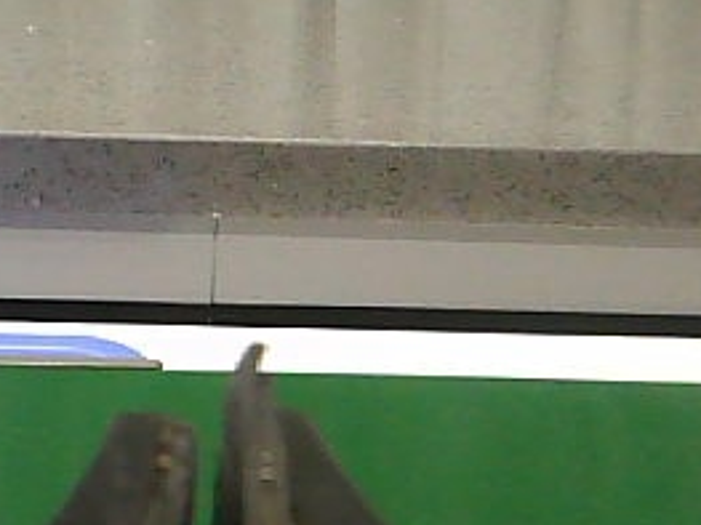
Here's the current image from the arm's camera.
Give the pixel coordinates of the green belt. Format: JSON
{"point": [641, 523]}
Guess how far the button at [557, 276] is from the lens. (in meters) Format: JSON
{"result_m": null}
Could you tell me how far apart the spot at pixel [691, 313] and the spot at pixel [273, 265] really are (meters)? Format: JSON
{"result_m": 0.203}
